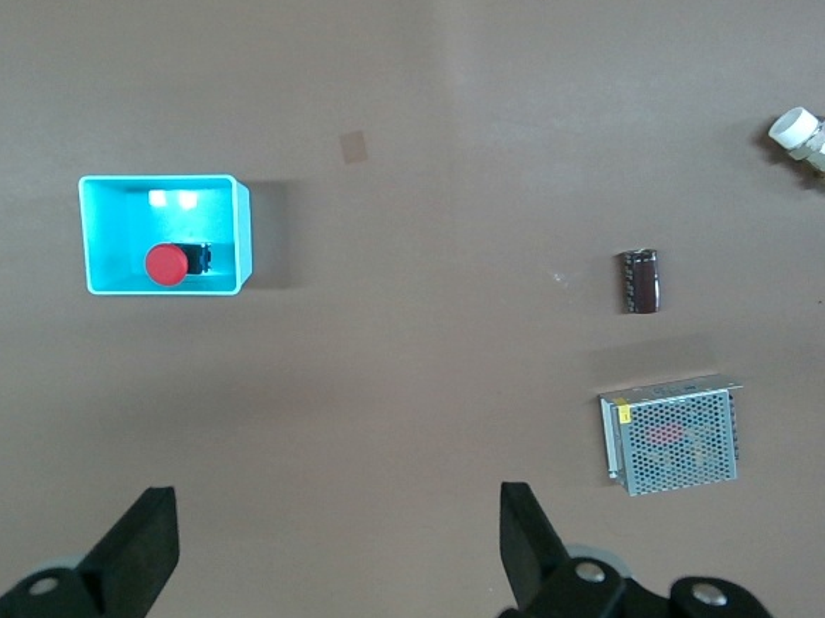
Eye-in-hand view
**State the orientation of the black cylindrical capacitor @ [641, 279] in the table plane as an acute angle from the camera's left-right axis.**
85 degrees.

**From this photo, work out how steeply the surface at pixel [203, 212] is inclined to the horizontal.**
0 degrees.

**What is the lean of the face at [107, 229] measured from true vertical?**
8 degrees.

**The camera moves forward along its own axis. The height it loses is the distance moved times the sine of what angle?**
79 degrees.

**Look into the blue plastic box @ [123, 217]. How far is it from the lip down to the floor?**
6.6 cm.

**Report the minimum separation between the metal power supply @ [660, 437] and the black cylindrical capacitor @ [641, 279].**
7.8 cm.

